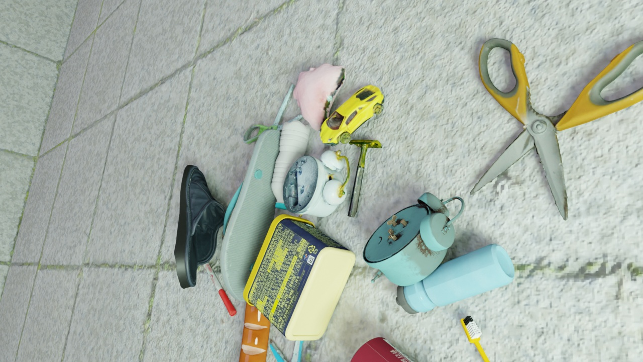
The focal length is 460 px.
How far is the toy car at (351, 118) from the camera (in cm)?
63.2
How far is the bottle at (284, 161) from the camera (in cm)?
71.3
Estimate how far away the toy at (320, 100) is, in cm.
70.5
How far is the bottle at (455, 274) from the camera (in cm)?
47.4
